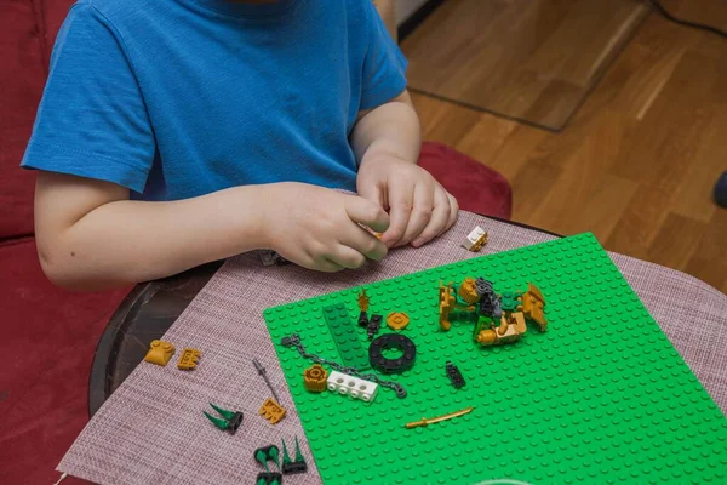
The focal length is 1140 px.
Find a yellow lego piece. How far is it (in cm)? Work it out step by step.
Pixel: (534, 306)
Edges: (528, 283), (543, 331)
Size in the image = sqrt((543 - 528)^2 + (331 - 283)^2) = 50 px
Actual size ≈ 3.5 cm
Depth = focal length * actual size / size in the image = 1140 * 3.5 / 50 = 79.8 cm
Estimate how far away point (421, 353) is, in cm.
76.2
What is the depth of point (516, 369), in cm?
75.2
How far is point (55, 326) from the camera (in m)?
1.061
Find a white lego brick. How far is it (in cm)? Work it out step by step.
Pixel: (351, 386)
Edges: (327, 380), (375, 393)
Size in the image = sqrt((375 - 327)^2 + (393 - 380)^2) = 50 px
Actual size ≈ 3.2 cm
Depth = focal length * actual size / size in the image = 1140 * 3.2 / 50 = 73.0 cm
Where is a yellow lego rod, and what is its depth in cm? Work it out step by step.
Pixel: (438, 418)
Edges: (405, 426), (474, 408)
Size in the image = sqrt((474 - 405)^2 + (426 - 408)^2) = 71 px
Actual size ≈ 4.5 cm
Depth = focal length * actual size / size in the image = 1140 * 4.5 / 71 = 72.3 cm
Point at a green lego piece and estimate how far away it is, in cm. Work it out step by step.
Pixel: (345, 337)
Edges: (331, 306), (360, 369)
Size in the image = sqrt((360 - 331)^2 + (369 - 306)^2) = 69 px
Actual size ≈ 4.7 cm
Depth = focal length * actual size / size in the image = 1140 * 4.7 / 69 = 77.7 cm
